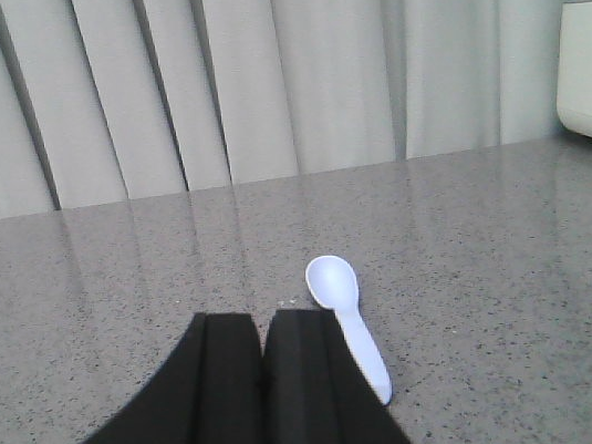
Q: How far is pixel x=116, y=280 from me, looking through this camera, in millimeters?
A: 493 millimeters
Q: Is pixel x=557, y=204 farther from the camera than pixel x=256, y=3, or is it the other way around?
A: pixel x=256, y=3
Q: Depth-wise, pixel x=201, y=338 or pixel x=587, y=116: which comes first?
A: pixel x=201, y=338
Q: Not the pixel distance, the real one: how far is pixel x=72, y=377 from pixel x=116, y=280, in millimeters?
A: 145 millimeters
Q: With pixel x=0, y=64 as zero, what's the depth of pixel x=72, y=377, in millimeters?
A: -307 millimeters
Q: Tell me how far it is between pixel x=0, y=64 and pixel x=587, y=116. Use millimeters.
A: 700 millimeters
